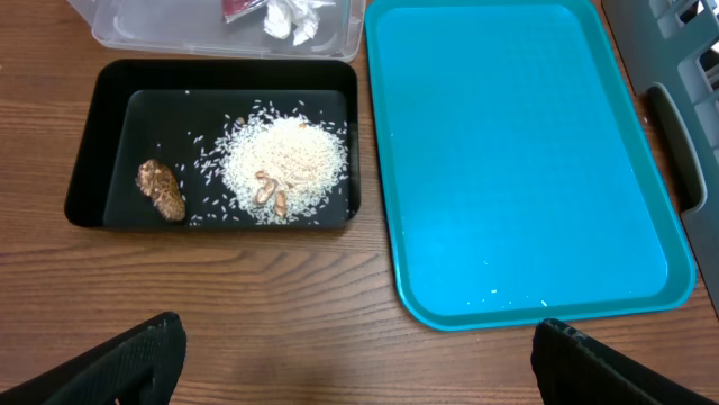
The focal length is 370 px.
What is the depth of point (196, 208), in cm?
37.0
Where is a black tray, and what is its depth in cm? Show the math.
Pixel: (161, 99)
Endpoints: (212, 60), (212, 227)
Apparent size = 227 - 60 = 167 px
Real size ≈ 17.9 cm
Depth = focal length * real size / apparent size = 370 * 17.9 / 167 = 39.7 cm
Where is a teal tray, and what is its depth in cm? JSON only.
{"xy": [537, 235], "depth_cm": 38.2}
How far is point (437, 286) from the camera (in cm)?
35.9
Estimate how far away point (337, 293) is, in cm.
35.3
